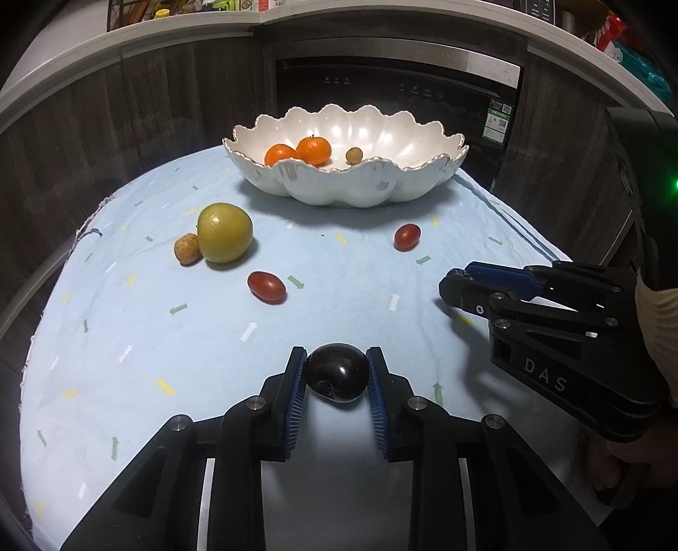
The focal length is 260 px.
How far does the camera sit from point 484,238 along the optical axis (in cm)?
21.8

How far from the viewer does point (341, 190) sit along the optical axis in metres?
0.199

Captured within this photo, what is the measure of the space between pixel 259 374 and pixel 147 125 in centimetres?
57.8

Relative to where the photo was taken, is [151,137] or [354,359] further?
[151,137]

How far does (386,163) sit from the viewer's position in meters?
0.169

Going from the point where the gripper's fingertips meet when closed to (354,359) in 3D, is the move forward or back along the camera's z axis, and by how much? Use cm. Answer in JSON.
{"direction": "back", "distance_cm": 2.3}

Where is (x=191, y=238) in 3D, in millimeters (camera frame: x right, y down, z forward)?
(-117, -41, 189)

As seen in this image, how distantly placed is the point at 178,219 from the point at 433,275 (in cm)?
26.1

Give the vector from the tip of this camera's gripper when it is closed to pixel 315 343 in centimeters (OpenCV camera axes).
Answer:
(-1.0, -0.3, 1.9)

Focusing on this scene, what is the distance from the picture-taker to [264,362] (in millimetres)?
140

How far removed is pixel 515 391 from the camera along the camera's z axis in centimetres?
11.9

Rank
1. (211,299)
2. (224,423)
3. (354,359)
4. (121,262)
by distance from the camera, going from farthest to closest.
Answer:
1. (121,262)
2. (211,299)
3. (354,359)
4. (224,423)

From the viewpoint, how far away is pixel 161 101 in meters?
0.355

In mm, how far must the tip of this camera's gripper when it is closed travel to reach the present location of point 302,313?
43

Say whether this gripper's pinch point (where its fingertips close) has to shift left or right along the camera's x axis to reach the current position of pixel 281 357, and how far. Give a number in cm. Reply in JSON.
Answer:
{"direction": "left", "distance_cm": 2.9}

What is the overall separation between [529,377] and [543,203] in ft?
1.650

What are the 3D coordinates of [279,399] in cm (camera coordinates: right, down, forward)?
(-1.8, 3.7, 8.0)

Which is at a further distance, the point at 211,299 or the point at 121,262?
the point at 121,262

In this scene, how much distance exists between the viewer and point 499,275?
138 millimetres

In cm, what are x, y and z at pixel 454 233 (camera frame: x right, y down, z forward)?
(11.4, -5.2, 22.2)

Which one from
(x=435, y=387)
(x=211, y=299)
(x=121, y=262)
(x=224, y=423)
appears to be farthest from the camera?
(x=121, y=262)

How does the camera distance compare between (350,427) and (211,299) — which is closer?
(350,427)

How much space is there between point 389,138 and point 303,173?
238 millimetres

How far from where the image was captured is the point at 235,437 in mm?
60

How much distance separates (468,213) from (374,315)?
17.5cm

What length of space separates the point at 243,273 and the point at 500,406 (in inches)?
7.71

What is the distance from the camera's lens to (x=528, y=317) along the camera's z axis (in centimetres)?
9.0
